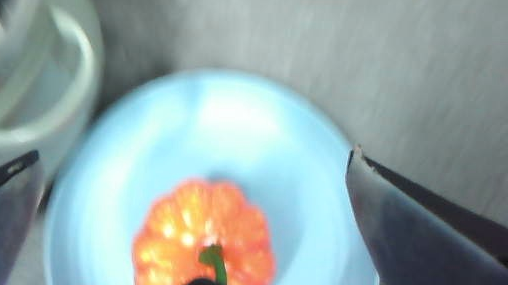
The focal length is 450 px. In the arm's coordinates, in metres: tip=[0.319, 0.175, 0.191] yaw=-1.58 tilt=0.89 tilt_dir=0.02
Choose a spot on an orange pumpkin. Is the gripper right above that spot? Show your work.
Orange pumpkin: pixel (201, 231)
Spot straight below the gripper: (200, 237)
Error right in the image ≈ 0.000 m
Error up in the image ≈ 0.004 m
Image right, in the arm's axes = (cos(yaw), sin(yaw)) = (cos(-1.58), sin(-1.58)) = (-0.009, -1.000)
Image up, in the arm's axes = (-sin(yaw), cos(yaw)) = (1.000, -0.009)
Move = error right × image right + error up × image up = 0.000 × (-0.009, -1.000) + 0.004 × (1.000, -0.009) = (0.004, 0.000) m
New position = tip + move = (0.319, 0.175) + (0.004, 0.000) = (0.323, 0.175) m
Distance to move = √(0.004² + 0.000²) = 0.004 m
Lined up (within 0.02 m)? 0.004 < 0.02, so yes
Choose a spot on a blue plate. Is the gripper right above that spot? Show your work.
Blue plate: pixel (230, 126)
Spot straight below the gripper: (200, 237)
Error right in the image ≈ 0.020 m
Error up in the image ≈ 0.084 m
Image right, in the arm's axes = (cos(yaw), sin(yaw)) = (cos(-1.58), sin(-1.58)) = (-0.009, -1.000)
Image up, in the arm's axes = (-sin(yaw), cos(yaw)) = (1.000, -0.009)
Move = error right × image right + error up × image up = 0.020 × (-0.009, -1.000) + 0.084 × (1.000, -0.009) = (0.084, -0.021) m
New position = tip + move = (0.319, 0.175) + (0.084, -0.021) = (0.403, 0.154) m
Distance to move = √(0.084² + (-0.021)²) = 0.087 m
Lined up (within 0.02 m)? 0.087 ≥ 0.02, so no
